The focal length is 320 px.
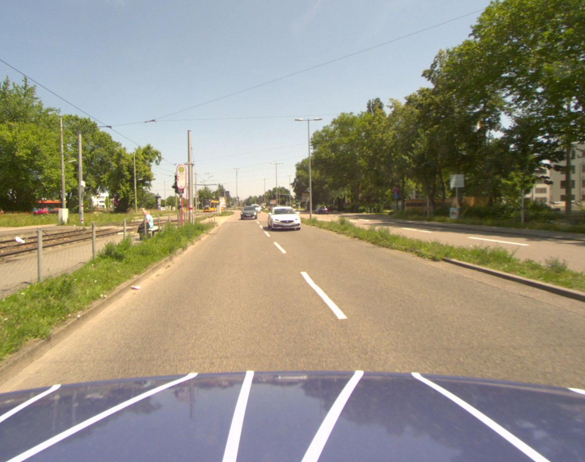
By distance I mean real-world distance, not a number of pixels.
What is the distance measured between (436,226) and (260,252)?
16424 mm

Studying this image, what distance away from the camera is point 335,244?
13.1 m

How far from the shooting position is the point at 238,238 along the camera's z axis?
1652 cm

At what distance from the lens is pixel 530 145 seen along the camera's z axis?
20724 millimetres

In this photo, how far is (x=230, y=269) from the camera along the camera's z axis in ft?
28.1

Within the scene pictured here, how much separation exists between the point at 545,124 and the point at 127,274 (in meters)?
27.0

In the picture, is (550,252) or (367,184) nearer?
(550,252)

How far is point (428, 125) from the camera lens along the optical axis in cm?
3450

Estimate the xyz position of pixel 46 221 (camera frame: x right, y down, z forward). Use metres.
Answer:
(-20.97, -0.75, 24.94)

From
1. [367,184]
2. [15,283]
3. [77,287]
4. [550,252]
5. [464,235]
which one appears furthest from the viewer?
[367,184]

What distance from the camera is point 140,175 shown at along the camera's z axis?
2067 inches

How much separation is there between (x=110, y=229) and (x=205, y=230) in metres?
8.16

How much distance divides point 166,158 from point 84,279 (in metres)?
59.6

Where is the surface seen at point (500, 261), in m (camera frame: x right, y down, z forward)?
(4.62, 0.67, 8.10)

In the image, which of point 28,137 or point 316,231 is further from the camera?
point 28,137

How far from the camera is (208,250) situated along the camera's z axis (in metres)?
12.2

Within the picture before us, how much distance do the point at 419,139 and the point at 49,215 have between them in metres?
35.7

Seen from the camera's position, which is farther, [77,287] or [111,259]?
[111,259]

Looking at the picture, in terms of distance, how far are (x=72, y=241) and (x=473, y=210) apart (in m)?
31.4

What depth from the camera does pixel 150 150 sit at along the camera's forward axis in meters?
58.4

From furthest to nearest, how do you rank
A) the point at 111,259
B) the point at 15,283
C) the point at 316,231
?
the point at 316,231 → the point at 111,259 → the point at 15,283

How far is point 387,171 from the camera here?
1763 inches

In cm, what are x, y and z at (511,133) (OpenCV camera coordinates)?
(1272, -581, 2071)
